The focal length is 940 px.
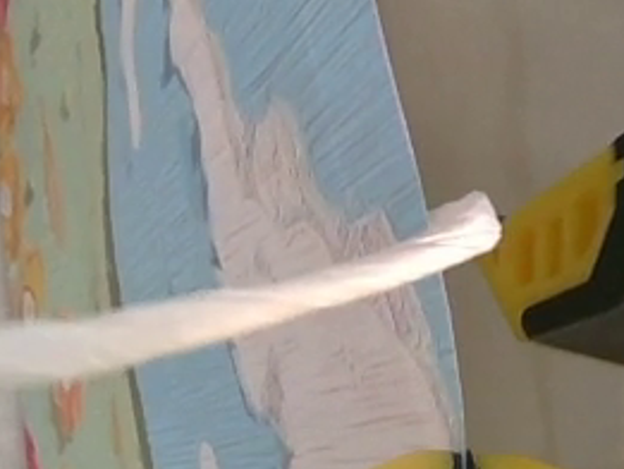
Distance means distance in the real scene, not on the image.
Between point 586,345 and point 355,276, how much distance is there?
0.209ft

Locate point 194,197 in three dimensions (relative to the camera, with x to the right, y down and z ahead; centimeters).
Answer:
(-2.0, -0.7, 17.0)

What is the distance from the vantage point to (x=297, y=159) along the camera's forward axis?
0.130 m

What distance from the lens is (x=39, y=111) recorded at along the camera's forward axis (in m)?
0.280

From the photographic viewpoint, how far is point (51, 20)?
0.845ft

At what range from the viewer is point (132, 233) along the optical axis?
8.14 inches

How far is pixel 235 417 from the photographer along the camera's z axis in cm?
16.5

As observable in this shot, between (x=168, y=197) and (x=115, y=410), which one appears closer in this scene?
(x=168, y=197)

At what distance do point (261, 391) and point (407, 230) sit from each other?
0.056 metres

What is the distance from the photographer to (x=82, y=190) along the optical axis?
9.53 inches

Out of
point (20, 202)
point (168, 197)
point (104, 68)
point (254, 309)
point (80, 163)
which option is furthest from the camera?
point (20, 202)

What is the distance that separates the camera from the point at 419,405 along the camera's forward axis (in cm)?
11.1

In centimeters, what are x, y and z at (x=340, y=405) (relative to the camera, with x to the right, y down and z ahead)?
(0.4, 2.3, 12.9)

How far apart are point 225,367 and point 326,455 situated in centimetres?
3.6

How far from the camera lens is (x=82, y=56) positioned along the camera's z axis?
230 millimetres

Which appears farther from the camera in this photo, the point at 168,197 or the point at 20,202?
the point at 20,202

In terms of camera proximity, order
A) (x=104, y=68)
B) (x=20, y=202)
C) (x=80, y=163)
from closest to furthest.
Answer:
(x=104, y=68) < (x=80, y=163) < (x=20, y=202)

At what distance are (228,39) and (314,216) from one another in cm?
3.8

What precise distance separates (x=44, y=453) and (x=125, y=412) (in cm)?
9.6

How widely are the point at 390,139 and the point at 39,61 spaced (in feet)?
0.627

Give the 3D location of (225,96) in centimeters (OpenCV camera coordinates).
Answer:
(-1.3, -2.2, 15.2)

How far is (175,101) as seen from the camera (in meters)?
0.174

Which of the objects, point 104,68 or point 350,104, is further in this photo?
point 104,68
